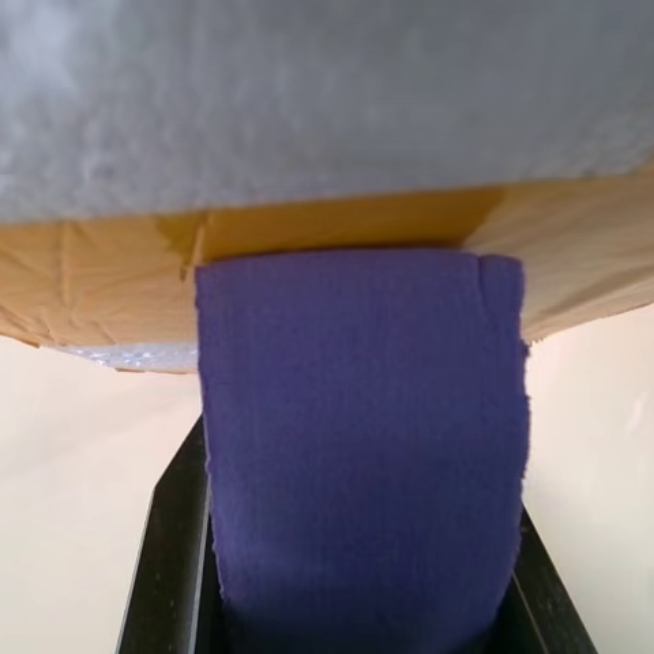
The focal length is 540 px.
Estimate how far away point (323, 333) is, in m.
0.053
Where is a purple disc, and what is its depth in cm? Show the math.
Pixel: (359, 450)
Opposite edges: (205, 456), (528, 448)
Span in pixels = √((528 - 205)² + (456 - 448)²) = 323 px
Real span ≈ 3.4 cm
Distance from the camera = focal length · real span / span in pixels = 540 · 3.4 / 323 = 5.7 cm
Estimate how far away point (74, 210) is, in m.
0.046
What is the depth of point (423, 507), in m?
0.055
